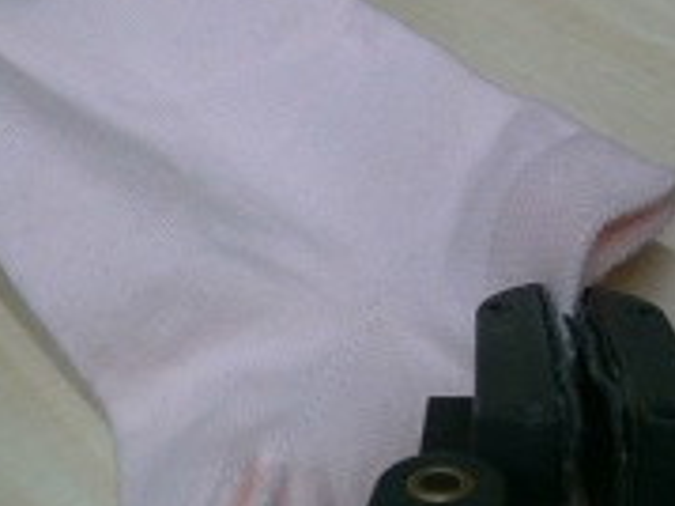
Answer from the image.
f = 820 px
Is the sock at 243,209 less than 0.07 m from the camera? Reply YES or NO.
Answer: NO
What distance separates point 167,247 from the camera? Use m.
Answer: 0.129 m
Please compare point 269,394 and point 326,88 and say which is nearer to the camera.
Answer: point 269,394
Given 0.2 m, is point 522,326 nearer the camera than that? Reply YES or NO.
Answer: YES
